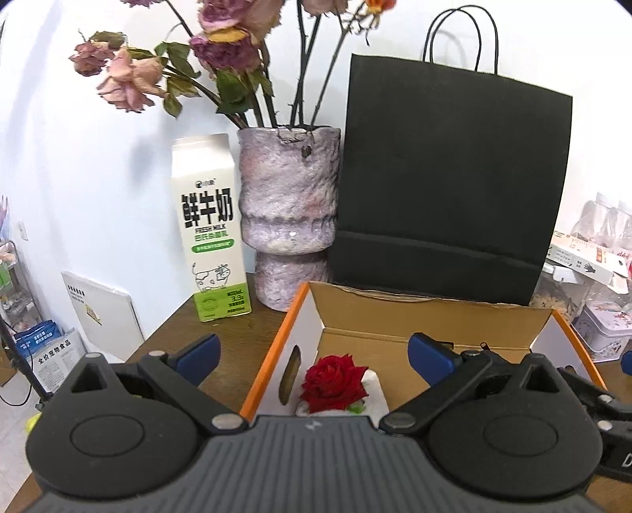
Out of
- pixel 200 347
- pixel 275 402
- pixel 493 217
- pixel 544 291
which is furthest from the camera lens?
pixel 544 291

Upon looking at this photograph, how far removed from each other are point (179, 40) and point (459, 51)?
1.476 feet

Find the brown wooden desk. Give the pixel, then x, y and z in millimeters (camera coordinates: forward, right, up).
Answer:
(236, 336), at (350, -97, -91)

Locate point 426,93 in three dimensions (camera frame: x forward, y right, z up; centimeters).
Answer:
(24.5, 11.2, 16.9)

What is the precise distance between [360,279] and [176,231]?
0.39 m

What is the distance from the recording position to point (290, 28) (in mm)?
329

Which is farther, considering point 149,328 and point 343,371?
point 149,328

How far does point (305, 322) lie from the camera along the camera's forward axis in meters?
0.31

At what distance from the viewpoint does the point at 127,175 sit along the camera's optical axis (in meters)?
0.52

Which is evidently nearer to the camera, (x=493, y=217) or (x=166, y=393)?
(x=166, y=393)

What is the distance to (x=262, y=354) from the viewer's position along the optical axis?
0.33 m

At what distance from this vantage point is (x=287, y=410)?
0.23m

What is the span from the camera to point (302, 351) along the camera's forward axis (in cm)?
28.8

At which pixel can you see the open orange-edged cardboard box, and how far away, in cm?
(415, 315), 32.6 cm

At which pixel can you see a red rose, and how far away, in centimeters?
(334, 382), 23.0 centimeters

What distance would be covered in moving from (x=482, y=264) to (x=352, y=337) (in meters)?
0.18

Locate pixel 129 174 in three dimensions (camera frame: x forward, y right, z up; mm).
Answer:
(511, -388, 186)

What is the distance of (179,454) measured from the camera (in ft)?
0.15

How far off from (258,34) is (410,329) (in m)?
0.35

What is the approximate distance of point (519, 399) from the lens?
57mm
